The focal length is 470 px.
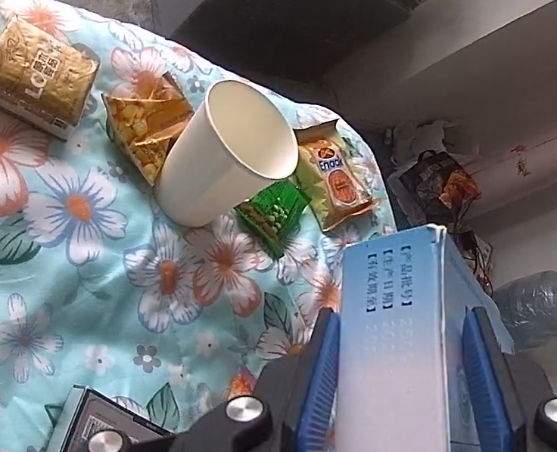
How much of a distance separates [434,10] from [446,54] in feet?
0.491

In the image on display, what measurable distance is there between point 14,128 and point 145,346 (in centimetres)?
15.3

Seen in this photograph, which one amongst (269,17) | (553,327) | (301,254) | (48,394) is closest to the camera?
(48,394)

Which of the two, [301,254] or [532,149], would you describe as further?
[532,149]

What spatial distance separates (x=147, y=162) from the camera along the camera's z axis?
29.8cm

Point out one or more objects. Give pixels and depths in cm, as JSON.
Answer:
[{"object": "gold carton", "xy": [36, 78], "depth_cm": 24.3}, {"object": "white paper cup", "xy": [229, 157], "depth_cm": 25.6}, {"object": "green wrapper", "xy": [275, 218], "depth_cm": 36.2}, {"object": "pale blue medicine box", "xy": [396, 369], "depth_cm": 10.0}]

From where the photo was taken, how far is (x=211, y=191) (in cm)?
28.3

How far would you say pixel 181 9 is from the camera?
3.110ft

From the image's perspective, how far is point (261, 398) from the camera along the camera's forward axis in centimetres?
8.8

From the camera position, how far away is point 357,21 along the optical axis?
1119 mm

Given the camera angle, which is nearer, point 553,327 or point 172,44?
point 172,44

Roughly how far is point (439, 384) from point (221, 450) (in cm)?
5.0

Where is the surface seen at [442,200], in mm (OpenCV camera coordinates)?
(495, -77, 1353)

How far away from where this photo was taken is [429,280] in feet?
0.354

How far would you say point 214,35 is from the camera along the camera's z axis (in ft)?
3.359

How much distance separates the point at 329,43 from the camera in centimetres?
120.2

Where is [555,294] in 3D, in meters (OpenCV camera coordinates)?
(0.914, 0.241, 1.349)

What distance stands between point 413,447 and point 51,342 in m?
0.207
